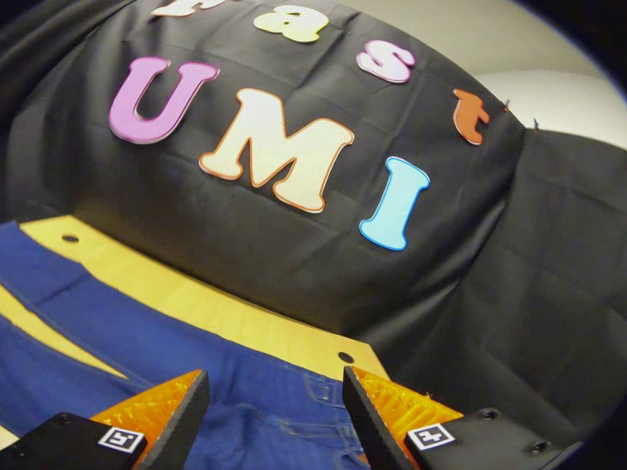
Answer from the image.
What's the depth of the jeans seen at 95,341 in this frame? Answer in cm. Use a full sentence.
Answer:
In camera coordinates, the jeans seen at 95,341 has a depth of 26.3 centimeters.
I need to know: is the surface at 449,193 over 100 centimeters from the camera?
Answer:
no
Along the viewing direction, how far away is the surface at 408,185? Answer in cm. Use a full sentence.
Answer:
The distance from the camera to the surface at 408,185 is 75.4 centimeters.
Let me know the depth of the surface at 464,207. Answer in cm. Use a full sentence.
Answer:
The range from the camera to the surface at 464,207 is 81.7 centimeters.
